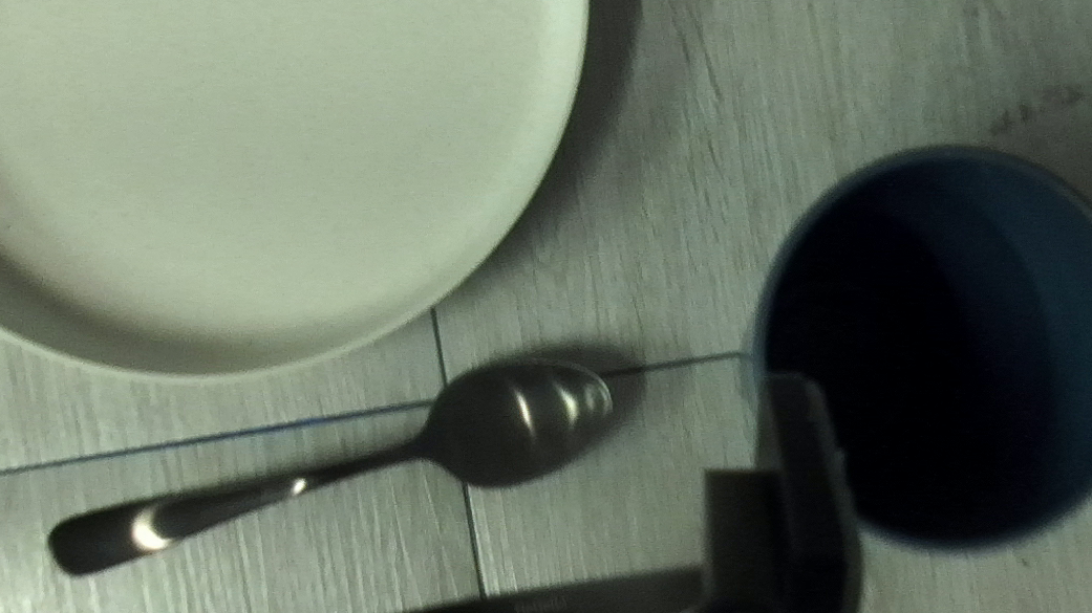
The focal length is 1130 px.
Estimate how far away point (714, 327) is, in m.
0.393
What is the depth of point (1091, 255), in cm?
25.3
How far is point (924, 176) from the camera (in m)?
0.263
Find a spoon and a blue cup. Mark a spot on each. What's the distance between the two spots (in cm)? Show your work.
Spoon: at (525, 410), depth ~ 36.8 cm
Blue cup: at (951, 304), depth ~ 34.6 cm
Offset in the image plane ~ 13.8 cm
Depth offset = 36.8 - 34.6 = 2.2 cm
Straight-line distance = sqrt(offset in the image plane**2 + depth offset**2) = sqrt(13.8**2 + 2.2**2) = 14.0 cm
